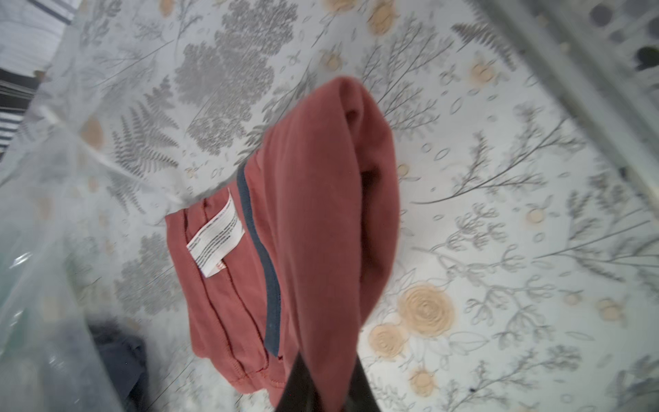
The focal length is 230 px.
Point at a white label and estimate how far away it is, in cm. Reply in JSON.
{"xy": [216, 239], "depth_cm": 20.3}
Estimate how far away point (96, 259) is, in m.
0.301
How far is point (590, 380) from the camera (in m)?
0.151
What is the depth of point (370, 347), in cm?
19.5
